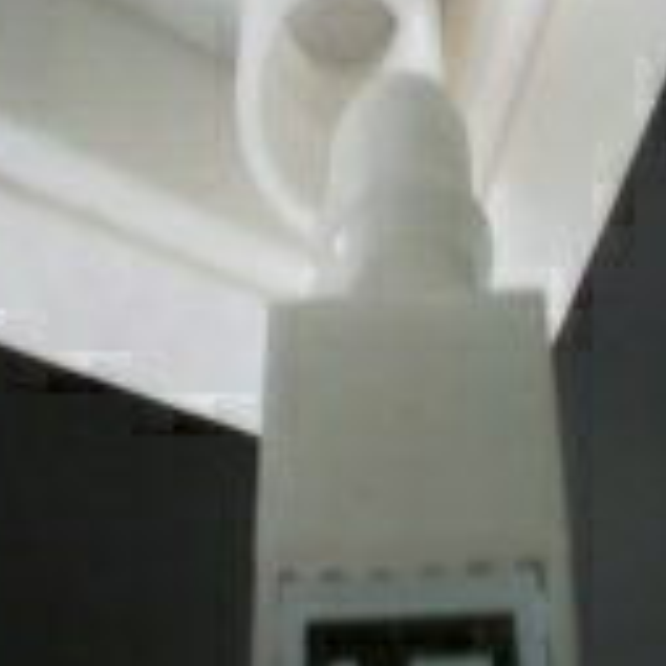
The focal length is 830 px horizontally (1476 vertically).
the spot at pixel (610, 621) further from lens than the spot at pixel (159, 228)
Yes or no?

yes

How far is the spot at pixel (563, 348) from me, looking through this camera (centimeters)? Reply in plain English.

By my estimate, the spot at pixel (563, 348) is 19.1 centimetres from the camera.

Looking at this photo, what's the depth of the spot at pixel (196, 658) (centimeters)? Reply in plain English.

By my estimate, the spot at pixel (196, 658) is 24.0 centimetres from the camera.

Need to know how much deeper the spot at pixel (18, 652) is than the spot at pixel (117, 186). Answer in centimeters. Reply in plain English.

Subtracting the depth of the spot at pixel (117, 186) from that of the spot at pixel (18, 652) gives 10.0 centimetres.

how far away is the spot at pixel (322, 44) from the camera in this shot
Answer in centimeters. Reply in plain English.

From the lens, the spot at pixel (322, 44) is about 15.2 centimetres away.

